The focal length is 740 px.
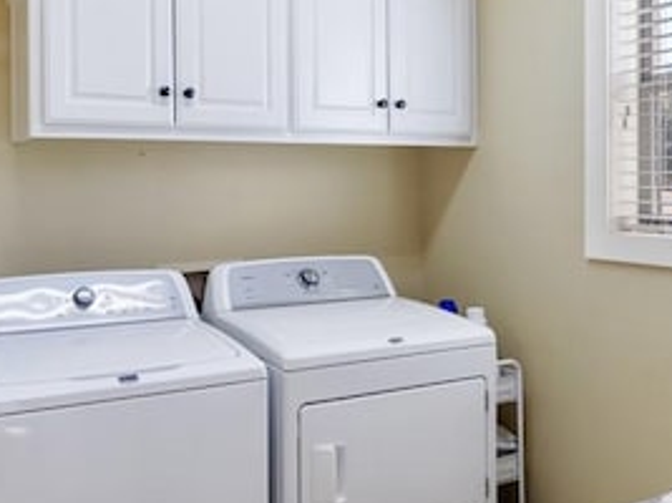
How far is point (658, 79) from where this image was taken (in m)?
2.11

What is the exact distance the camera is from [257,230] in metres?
2.68

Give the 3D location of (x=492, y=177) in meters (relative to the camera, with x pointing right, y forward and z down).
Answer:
(0.55, 2.64, -0.27)

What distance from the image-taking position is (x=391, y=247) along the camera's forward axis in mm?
2998

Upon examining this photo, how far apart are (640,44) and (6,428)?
195cm

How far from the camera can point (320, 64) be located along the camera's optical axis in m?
2.33

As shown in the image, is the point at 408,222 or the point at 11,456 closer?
the point at 11,456

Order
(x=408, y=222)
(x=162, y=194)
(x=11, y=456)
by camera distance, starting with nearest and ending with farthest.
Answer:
1. (x=11, y=456)
2. (x=162, y=194)
3. (x=408, y=222)

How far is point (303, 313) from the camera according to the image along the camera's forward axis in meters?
2.32

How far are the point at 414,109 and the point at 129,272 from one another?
1091mm

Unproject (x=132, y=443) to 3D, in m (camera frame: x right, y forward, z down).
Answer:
(-0.46, 1.67, 0.43)

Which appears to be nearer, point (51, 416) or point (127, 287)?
point (51, 416)

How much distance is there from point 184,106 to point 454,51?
102 centimetres

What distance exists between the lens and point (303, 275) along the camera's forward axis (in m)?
2.48

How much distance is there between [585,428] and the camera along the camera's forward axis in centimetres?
237

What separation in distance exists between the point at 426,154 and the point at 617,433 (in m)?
1.28

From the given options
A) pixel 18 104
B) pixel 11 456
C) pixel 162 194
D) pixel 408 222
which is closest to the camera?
pixel 11 456

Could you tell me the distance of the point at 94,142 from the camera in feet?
7.72

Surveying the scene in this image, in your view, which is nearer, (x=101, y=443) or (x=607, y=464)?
(x=101, y=443)

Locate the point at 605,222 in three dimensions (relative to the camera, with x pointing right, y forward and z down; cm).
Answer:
(79, 222, -9)

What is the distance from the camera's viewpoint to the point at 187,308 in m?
2.23

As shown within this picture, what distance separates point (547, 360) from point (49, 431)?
5.16 feet

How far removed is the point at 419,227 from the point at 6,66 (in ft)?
5.46
